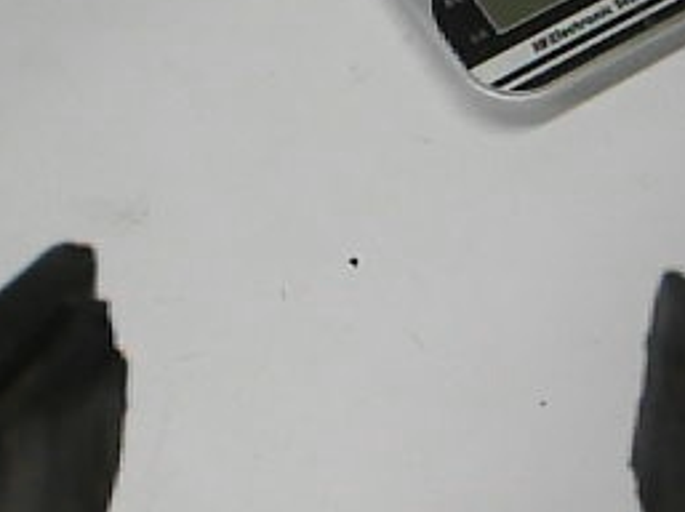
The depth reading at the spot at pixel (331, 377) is 367 mm.
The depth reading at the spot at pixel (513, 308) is 373 mm.
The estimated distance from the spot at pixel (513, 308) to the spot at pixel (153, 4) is 147 mm.
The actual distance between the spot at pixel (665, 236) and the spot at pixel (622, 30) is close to 62 mm.
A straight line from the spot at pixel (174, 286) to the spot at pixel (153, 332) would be 14 mm long.
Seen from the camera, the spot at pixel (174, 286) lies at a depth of 376 mm.
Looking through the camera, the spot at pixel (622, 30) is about 382 mm away.
